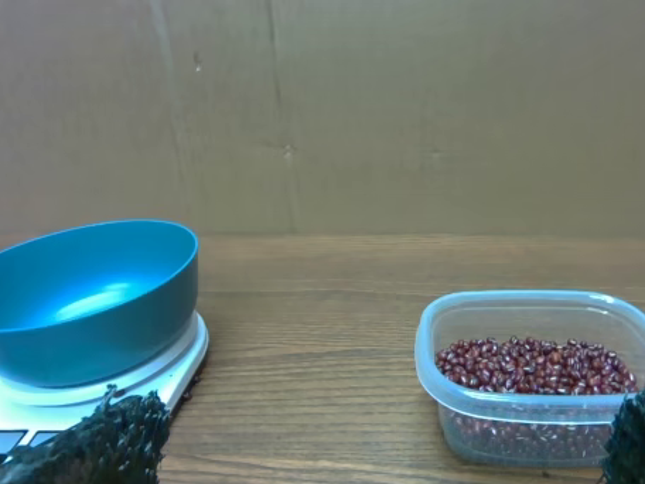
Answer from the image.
am i left of the scale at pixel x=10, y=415
a: Yes
b: No
b
Is the gripper going to be short of the blue bowl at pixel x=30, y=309 even after moving 59 cm in the direction it points?
a: No
b: Yes
a
The scale — how far ahead of the fingertips along the approach axis?
a: 16.5 cm
b: 11.6 cm
a
sideways move needed to align with the blue bowl?
a: left 29.7 cm
b: right 29.7 cm
a
